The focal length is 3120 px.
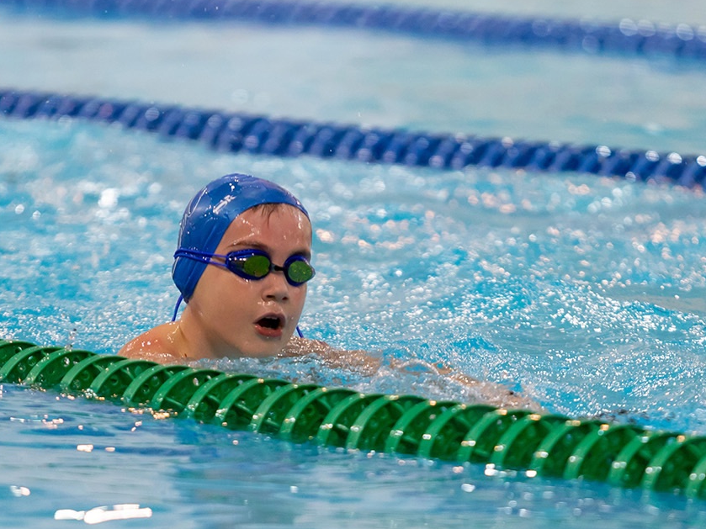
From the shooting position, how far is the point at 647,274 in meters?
8.61

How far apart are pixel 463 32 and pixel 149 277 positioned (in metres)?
8.05

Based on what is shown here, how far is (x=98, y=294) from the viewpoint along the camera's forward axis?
323 inches

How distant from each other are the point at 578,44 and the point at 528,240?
681cm

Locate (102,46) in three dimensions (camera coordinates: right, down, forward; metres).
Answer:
(-1.29, -1.12, 15.98)

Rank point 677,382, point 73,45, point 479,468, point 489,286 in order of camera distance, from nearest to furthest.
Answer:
point 479,468 < point 677,382 < point 489,286 < point 73,45

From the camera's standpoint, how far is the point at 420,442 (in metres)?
5.50

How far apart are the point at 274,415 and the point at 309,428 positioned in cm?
9

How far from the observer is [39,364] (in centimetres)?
617

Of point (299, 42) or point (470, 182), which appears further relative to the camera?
point (299, 42)

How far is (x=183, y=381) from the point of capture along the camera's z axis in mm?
5957

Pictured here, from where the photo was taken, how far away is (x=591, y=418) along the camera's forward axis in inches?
231

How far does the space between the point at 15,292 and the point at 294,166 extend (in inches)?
119

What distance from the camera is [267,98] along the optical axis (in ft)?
44.8

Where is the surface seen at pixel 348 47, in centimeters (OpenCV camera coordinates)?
(-2, -111, 1596)

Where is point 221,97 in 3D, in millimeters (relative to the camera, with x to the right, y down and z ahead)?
(-574, -733, 13645)

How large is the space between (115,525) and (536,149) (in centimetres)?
642

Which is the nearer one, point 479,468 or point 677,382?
point 479,468

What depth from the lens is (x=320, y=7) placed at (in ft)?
56.6

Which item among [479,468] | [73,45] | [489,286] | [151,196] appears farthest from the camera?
[73,45]

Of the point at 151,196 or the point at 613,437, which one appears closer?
the point at 613,437

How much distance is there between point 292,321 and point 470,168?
4879 millimetres

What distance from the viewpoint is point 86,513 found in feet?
15.7
